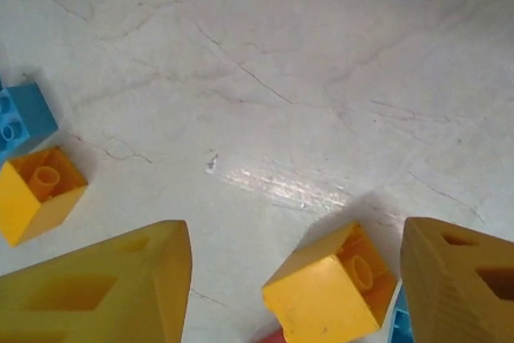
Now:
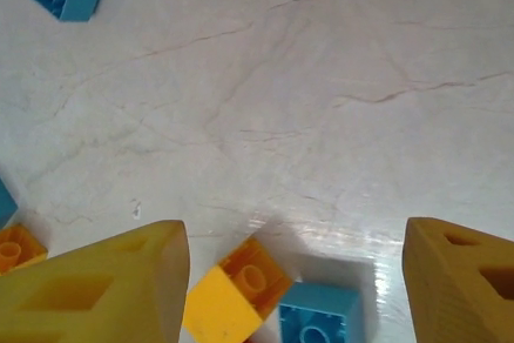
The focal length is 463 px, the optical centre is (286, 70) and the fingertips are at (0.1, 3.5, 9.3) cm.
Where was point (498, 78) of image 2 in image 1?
out of view
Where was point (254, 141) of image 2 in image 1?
[387, 117]
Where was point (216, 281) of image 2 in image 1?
[321, 267]
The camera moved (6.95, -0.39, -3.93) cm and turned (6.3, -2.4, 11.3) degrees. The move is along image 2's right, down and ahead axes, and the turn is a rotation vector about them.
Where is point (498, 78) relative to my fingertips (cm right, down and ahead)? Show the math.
Same point in image 1: out of view, so can't triangulate
Depth by eye ≈ 17.4 cm
Right of the camera = (x - centre x) × depth / focal length = (498 - 286) × 17.4 / 463 = 8.0 cm
Down from the camera = (y - centre y) × depth / focal length = (78 - 70) × 17.4 / 463 = 0.3 cm
Offset = (right, down, depth) - fingertips = (8.0, 0.3, 17.4) - (0.1, 3.5, 9.3) = (7.9, -3.2, 8.1) cm
Between the fingers? no
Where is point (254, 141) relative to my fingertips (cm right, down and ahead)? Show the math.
Same point in image 1: (387, 117)
Lens distortion: small
Without the rotation = (387, 117) rotated by (-6.3, 2.4, -11.3) degrees = (422, 146)
Disparity in x = 422 - 254 = 168 px
Pixels from centre = 422 - 286 = 136 px
Depth = (focal length × move right - pixels from centre × move ahead) / disparity = (463 × 6.95 - 136 × (-3.93)) / 168 = (3217.85 - (-534.48)) / 168 = 3752.33 / 168 = 22.3 cm
Right of the camera = (x - centre x) × depth / focal length = (254 - 286) × 22.3 / 463 = -1.5 cm
Down from the camera = (y - centre y) × depth / focal length = (141 - 70) × 22.3 / 463 = 3.4 cm
Offset = (right, down, depth) - fingertips = (-1.5, 3.4, 22.3) - (0.1, 3.5, 9.3) = (-1.6, -0.1, 13.0) cm
Between the fingers? no
